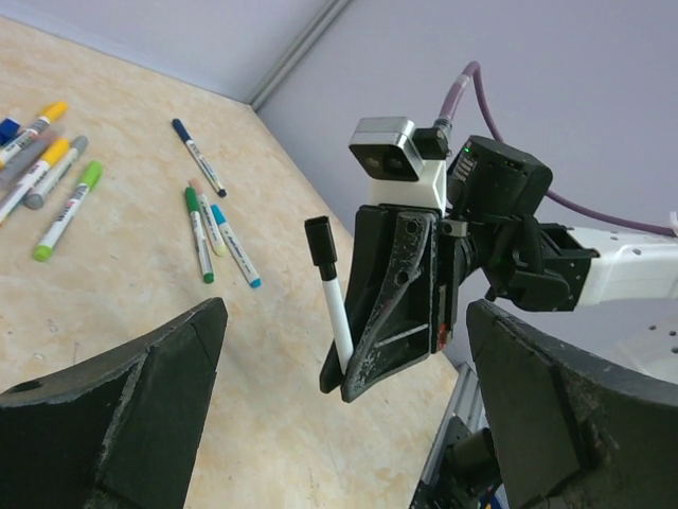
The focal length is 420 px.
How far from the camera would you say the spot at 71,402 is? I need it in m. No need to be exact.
0.07 m

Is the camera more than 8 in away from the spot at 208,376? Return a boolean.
false

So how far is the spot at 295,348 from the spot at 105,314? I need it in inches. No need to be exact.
8 in

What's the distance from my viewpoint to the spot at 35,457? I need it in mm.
60 mm

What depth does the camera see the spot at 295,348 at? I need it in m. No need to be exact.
0.47 m

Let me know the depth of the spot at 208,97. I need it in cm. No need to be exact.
76 cm

